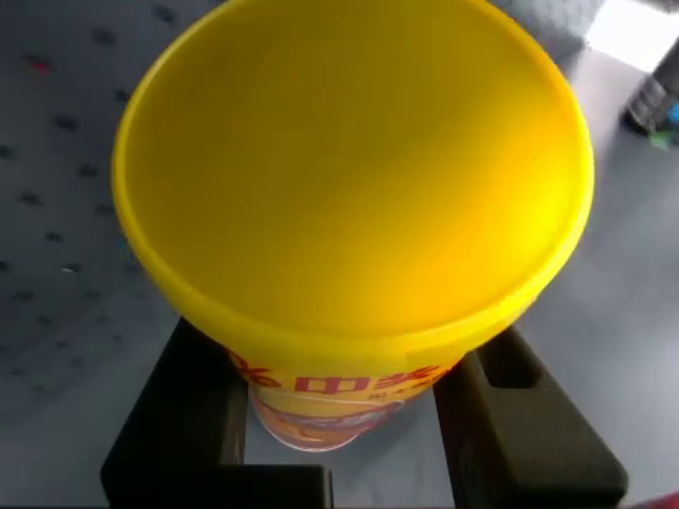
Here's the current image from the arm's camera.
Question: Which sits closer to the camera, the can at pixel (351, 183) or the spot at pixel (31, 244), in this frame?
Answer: the can at pixel (351, 183)

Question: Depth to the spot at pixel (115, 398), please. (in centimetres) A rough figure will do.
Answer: 27 cm

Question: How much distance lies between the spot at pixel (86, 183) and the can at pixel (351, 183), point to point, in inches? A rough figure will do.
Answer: 8 in

